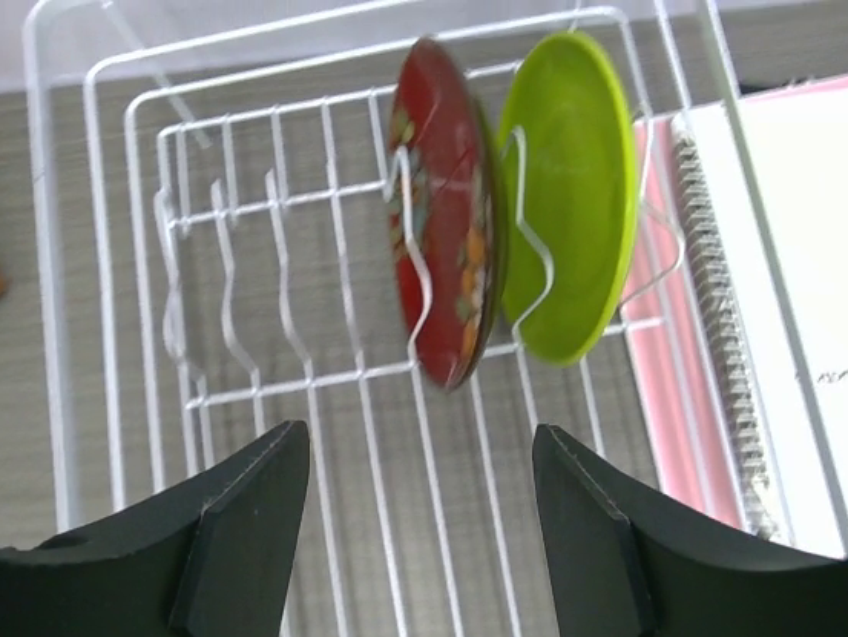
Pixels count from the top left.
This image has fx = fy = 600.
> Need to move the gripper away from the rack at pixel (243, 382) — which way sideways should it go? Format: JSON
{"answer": "right"}
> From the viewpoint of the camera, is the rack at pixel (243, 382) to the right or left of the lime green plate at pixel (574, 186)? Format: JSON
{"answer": "left"}
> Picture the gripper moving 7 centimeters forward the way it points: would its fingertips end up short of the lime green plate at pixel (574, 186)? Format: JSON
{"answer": true}
